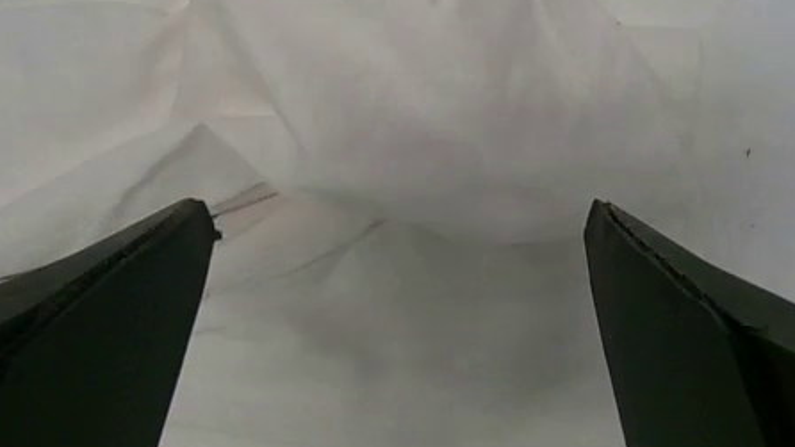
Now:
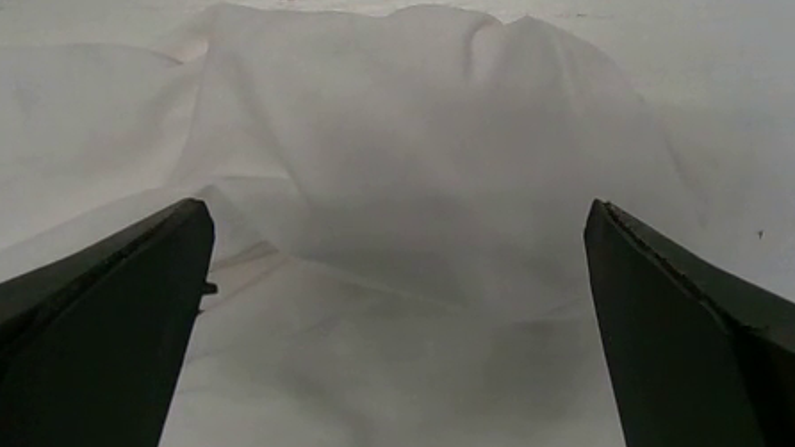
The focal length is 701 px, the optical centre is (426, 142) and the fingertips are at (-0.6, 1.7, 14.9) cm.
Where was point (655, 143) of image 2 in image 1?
[634, 64]
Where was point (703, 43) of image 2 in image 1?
out of view
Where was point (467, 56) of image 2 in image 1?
out of view
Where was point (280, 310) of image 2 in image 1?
[285, 245]
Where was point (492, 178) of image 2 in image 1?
[472, 106]
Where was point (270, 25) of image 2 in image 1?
out of view
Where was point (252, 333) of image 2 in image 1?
[258, 271]
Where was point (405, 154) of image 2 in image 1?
[384, 84]
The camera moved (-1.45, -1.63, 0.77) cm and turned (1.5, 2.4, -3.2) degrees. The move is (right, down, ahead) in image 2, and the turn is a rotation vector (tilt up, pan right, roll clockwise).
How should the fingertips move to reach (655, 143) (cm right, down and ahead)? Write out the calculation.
In image 1: (634, 64)
Lens distortion: small
Without the rotation = (634, 64) rotated by (-1.5, -2.4, 3.2) degrees = (605, 94)
Shift in x = 605 - 655 = -50 px
Pixels from centre = 605 - 426 = 179 px
Depth = (focal length * move right - pixels from centre * move ahead) / shift = (701 * (-1.45) - 179 * 0.77) / (-50) = (-1016.45 - 137.83) / (-50) = -1154.28 / (-50) = 23.1 cm
Right of the camera = (x - centre x) * depth / focal length = (655 - 426) * 23.1 / 701 = 7.5 cm
Down from the camera = (y - centre y) * depth / focal length = (143 - 142) * 23.1 / 701 = 0.0 cm
From the fingertips = (right, down, depth) - fingertips = (7.5, 0.0, 23.1) - (-0.6, 1.7, 14.9) = (8.1, -1.7, 8.2) cm
Between the fingers? no
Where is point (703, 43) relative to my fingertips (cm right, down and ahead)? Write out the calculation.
In image 1: out of view, so can't triangulate
Depth: about 23.3 cm
Right of the camera = (x - centre x) * depth / focal length = (703 - 426) * 23.3 / 701 = 9.2 cm
Down from the camera = (y - centre y) * depth / focal length = (43 - 142) * 23.3 / 701 = -3.3 cm
From the fingertips = (right, down, depth) - fingertips = (9.2, -3.3, 23.3) - (-0.6, 1.7, 14.9) = (9.8, -5.0, 8.4) cm
Between the fingers? no
